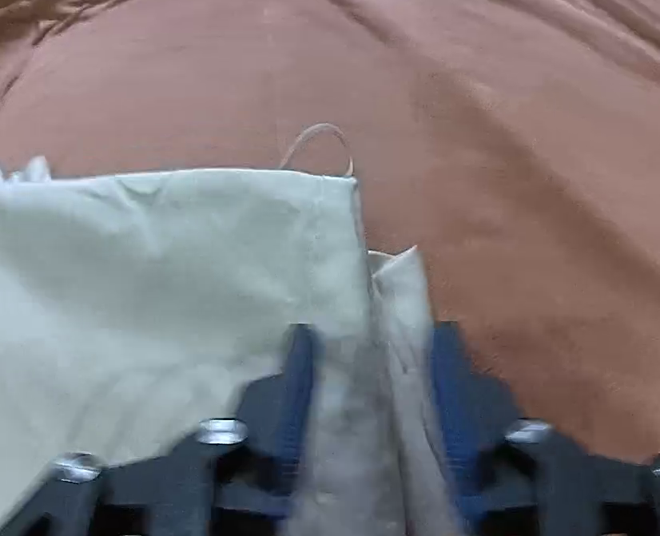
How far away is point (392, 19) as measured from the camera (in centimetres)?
32.9

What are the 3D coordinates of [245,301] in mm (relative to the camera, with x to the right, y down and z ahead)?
(-33, 13, 192)

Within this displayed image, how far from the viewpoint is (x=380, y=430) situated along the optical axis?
0.164 meters

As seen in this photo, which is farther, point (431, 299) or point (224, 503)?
point (431, 299)

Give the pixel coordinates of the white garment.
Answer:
(108,295)

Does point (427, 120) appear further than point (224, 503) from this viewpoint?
Yes

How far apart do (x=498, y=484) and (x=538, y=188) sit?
7.82 inches

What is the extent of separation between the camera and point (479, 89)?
10.89 inches

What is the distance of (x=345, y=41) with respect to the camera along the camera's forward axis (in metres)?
0.333

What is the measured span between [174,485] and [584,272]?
0.666ft

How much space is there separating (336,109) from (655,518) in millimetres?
283

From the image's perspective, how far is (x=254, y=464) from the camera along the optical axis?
2.95 inches

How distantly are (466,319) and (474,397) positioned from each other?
13.3 cm

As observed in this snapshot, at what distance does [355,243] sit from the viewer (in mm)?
198

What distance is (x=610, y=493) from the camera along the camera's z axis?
0.200 feet

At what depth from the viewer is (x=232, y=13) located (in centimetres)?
39.0

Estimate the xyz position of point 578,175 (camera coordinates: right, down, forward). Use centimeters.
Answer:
(13.0, -4.7, 23.3)

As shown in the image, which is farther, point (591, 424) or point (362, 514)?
point (591, 424)
